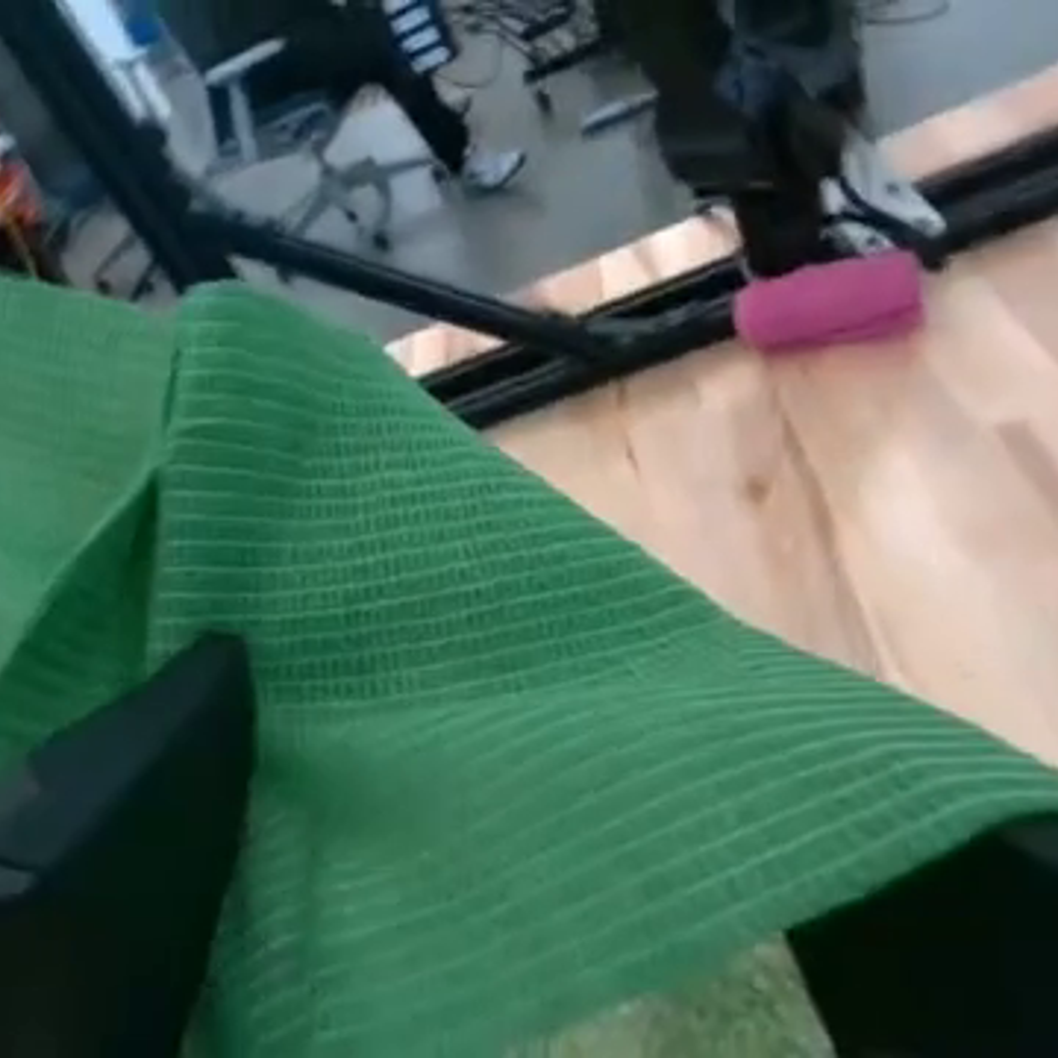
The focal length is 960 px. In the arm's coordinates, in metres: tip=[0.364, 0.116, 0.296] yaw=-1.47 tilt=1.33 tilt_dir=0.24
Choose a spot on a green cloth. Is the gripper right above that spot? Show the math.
Green cloth: at (436, 648)
Spot straight below the gripper: (492, 685)
Error right in the picture ≈ -0.001 m
Error up in the picture ≈ -0.004 m
Picture right, in the arm's axes = (cos(yaw), sin(yaw)) = (cos(-1.47), sin(-1.47)) = (0.101, -0.995)
Picture up, in the arm's axes = (-sin(yaw), cos(yaw)) = (0.995, 0.101)
Move = error right × picture right + error up × picture up = -0.001 × (0.101, -0.995) + (-0.004) × (0.995, 0.101) = (-0.004, 0.001) m
New position = tip + move = (0.364, 0.116) + (-0.004, 0.001) = (0.360, 0.117) m
Length of the move = √((-0.004)² + 0.001²) = 0.004 m
Lined up (within 0.02 m)? 0.004 < 0.02, so yes
